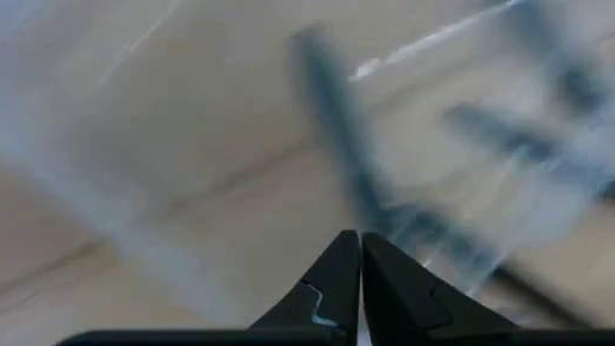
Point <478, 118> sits 17.1 cm from the camera.
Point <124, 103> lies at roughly 13.4 cm from the camera.
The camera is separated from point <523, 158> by 18.0 cm.
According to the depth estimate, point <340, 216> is 15.7 cm from the camera.
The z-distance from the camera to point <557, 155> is 18.5 cm.
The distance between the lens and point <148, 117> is 13.6 cm.
